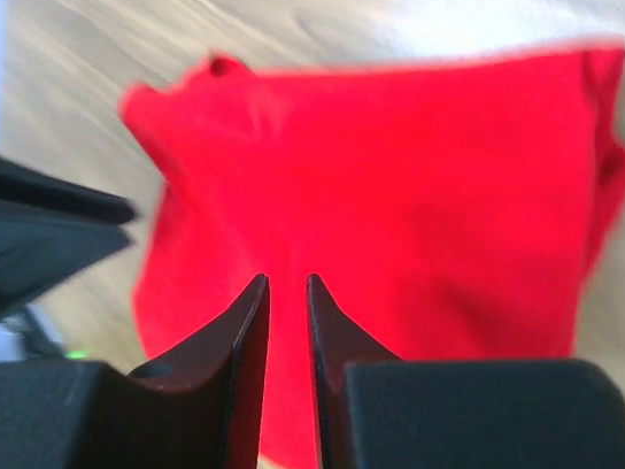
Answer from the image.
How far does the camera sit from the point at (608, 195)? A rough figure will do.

Around 0.15 m.

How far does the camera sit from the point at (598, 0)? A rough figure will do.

Around 0.15 m.

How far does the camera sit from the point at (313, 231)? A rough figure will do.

Around 0.21 m.

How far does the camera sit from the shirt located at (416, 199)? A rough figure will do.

Around 0.17 m.

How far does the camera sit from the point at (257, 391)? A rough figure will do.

Around 0.11 m.

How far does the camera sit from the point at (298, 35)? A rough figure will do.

Around 0.23 m.

